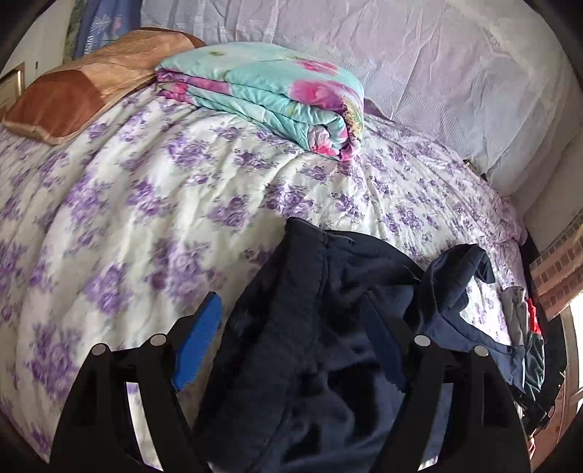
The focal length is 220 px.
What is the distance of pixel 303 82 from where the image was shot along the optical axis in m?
0.32

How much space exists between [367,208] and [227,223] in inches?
9.13

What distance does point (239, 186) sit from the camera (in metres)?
0.27

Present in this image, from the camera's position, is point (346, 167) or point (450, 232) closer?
point (346, 167)

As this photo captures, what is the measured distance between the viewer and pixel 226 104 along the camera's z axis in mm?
344

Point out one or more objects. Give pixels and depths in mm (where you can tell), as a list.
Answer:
- pale lilac sheet (419, 66)
- bed (146, 204): 195 mm
- folded quilt (277, 95): 337 mm
- brown pillow (84, 84)

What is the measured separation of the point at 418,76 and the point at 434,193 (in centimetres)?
40.2

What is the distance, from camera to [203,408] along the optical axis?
11.7 centimetres

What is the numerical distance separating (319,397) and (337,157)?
0.38 meters

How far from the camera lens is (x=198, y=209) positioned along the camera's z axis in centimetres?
22.6

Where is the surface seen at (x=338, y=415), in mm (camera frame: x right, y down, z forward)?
(40, 142, 137)

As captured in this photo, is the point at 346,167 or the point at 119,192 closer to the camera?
the point at 119,192

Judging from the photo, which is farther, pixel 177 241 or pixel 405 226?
pixel 405 226

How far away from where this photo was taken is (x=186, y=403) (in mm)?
119

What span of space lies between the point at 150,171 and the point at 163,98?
23.9cm

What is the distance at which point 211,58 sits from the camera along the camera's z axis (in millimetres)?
314

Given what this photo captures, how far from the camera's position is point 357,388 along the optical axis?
15.8 cm

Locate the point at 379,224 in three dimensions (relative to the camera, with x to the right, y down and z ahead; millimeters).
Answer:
(145, -24, 343)
